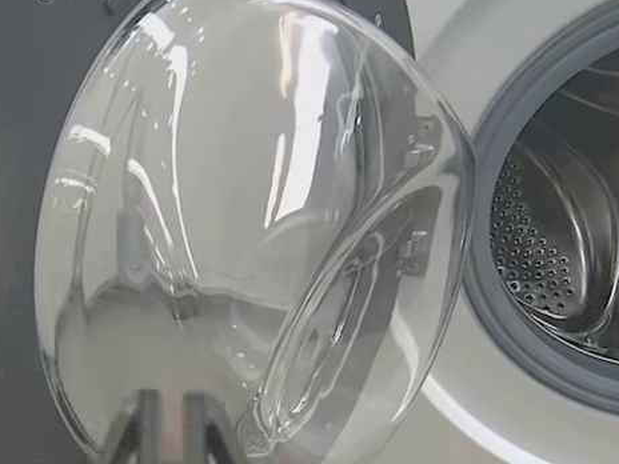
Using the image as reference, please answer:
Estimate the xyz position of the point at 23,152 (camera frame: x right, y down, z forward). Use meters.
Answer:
(-0.104, -0.030, 0.232)

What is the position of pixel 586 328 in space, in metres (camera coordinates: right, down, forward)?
(0.220, 0.081, 0.578)

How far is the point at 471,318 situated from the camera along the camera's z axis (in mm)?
580

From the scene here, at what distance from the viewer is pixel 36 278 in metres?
0.245

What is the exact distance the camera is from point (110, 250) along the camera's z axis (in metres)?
0.250

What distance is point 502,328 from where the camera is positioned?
0.574 metres

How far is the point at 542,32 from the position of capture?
51.9 cm

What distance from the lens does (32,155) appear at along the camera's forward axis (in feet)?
0.770

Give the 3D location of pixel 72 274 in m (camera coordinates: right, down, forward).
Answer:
(-0.092, 0.017, 0.248)

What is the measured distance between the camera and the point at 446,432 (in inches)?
23.41

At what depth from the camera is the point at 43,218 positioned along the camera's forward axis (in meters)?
0.241

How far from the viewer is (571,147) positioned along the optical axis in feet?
1.823

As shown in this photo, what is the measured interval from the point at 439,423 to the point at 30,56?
0.481 m
